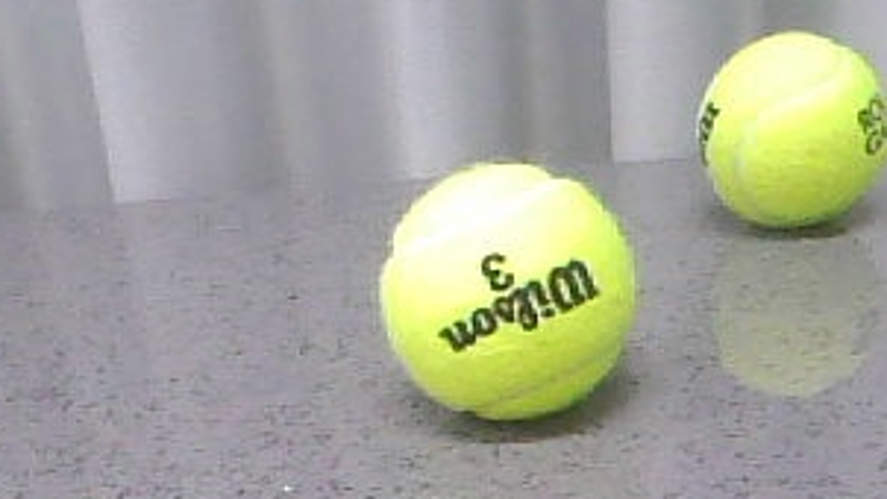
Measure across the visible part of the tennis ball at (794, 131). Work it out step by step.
Real size ≈ 6.6 cm
Edges: (794, 33), (794, 224)
Size in the image = 224 - 33 = 191 px
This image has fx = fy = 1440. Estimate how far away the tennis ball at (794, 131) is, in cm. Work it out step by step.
Distance from the camera = focal length * real size / size in the image = 1440 * 6.6 / 191 = 49.8 cm
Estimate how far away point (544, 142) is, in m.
0.678
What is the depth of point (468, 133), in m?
0.660
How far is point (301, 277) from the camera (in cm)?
54.6
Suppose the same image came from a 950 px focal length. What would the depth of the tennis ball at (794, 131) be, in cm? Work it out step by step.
Distance from the camera = focal length * real size / size in the image = 950 * 6.6 / 191 = 32.8 cm
